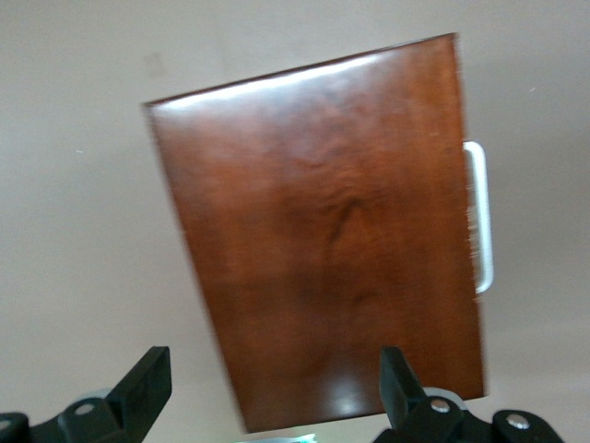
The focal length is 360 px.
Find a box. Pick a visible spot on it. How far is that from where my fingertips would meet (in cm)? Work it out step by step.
Where the fingertips would meet: at (275, 360), depth ≈ 16.4 cm
Box: at (332, 250), depth ≈ 32.3 cm
Forward = object depth - fingertip depth = 32.3 - 16.4 = 15.9 cm
Right of the fingertips ≈ 4.1 cm
Down from the fingertips ≈ -4.0 cm
Total distance = sqrt(forward^2 + right^2 + down^2) = sqrt(15.9^2 + 4.1^2 + (-4.0)^2) = 16.9 cm
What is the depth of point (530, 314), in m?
0.56
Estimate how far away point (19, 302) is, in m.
0.58
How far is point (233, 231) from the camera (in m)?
0.32
